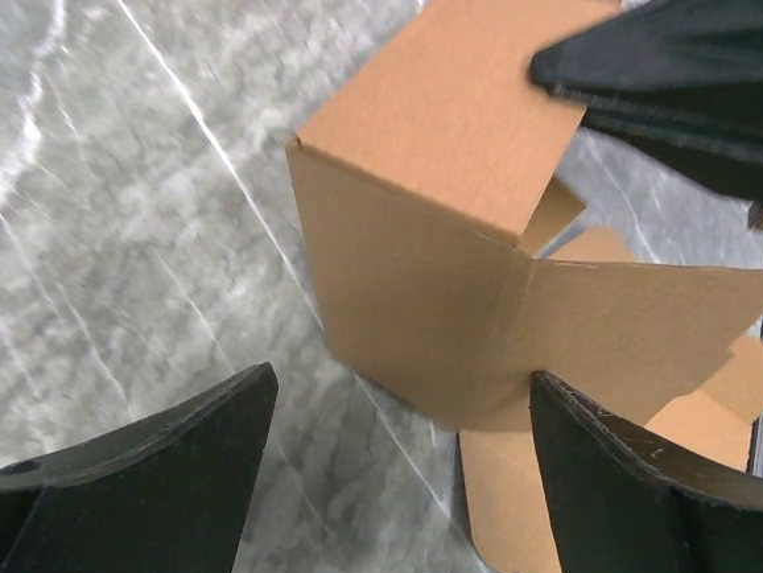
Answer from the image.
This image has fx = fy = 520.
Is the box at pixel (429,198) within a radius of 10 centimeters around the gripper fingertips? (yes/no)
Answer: yes
